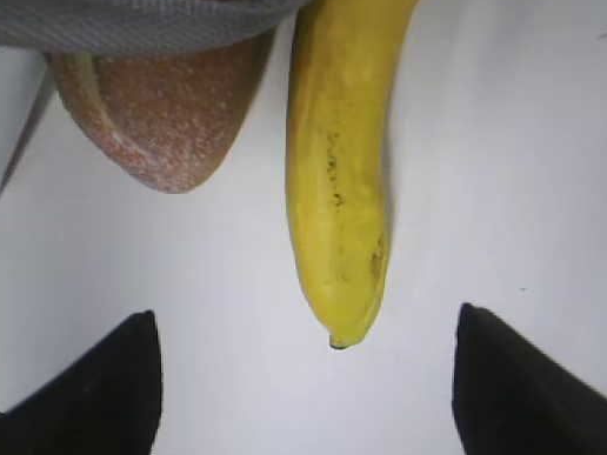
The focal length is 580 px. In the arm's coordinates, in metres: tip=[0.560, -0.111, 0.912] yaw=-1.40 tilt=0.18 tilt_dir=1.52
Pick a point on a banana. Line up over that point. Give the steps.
Banana: pixel (338, 168)
Going straight down, the gripper lands at: (343, 210)
Offset right in the picture ≈ -0.002 m
Offset up in the picture ≈ 0.014 m
Picture right, in the arm's axes = (cos(yaw), sin(yaw)) = (cos(-1.40), sin(-1.40)) = (0.170, -0.985)
Picture up, in the arm's axes = (-sin(yaw), cos(yaw)) = (0.985, 0.170)
Move = offset right · picture right + offset up · picture up = -0.002 · (0.170, -0.985) + 0.014 · (0.985, 0.170) = (0.013, 0.004) m
Goal = tip + move = (0.560, -0.111) + (0.013, 0.004) = (0.573, -0.107) m
Distance to move = √(0.013² + 0.004²) = 0.014 m
Lined up already (within 0.02 m)? 0.014 < 0.02, so yes
